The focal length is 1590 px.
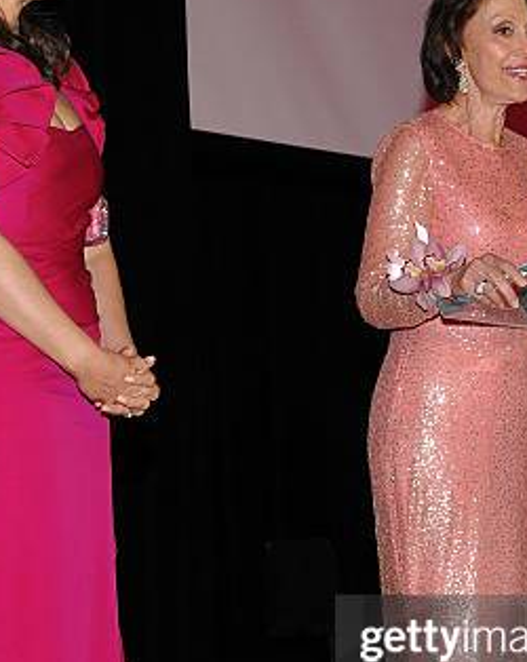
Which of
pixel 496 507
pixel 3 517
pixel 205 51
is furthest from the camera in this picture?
pixel 205 51

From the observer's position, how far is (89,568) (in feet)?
7.71

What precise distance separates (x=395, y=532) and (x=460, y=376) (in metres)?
0.29

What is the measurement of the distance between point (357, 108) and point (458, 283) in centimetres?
273

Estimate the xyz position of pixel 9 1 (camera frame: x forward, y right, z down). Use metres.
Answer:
(2.45, -0.38, -0.49)

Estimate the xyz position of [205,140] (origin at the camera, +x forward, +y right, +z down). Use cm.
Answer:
(484, -17, -57)

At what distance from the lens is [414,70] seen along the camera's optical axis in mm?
4909

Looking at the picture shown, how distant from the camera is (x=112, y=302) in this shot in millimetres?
2642

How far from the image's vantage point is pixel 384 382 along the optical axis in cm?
282

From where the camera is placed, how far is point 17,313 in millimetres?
2278

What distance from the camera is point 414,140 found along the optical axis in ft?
9.27

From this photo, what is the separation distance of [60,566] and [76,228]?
1.69ft

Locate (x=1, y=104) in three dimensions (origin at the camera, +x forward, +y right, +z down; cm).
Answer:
(234, -38, -32)

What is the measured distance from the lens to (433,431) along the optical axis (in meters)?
2.72

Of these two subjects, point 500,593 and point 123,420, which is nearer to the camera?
point 500,593

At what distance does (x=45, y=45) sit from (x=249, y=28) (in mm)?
2298

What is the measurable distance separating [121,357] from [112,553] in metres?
0.32

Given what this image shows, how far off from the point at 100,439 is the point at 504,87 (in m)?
1.01

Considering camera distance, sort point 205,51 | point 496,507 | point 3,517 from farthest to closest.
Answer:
point 205,51, point 496,507, point 3,517

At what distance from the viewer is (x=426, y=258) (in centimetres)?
223

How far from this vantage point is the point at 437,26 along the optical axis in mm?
2922

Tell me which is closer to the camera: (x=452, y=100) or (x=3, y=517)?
(x=3, y=517)
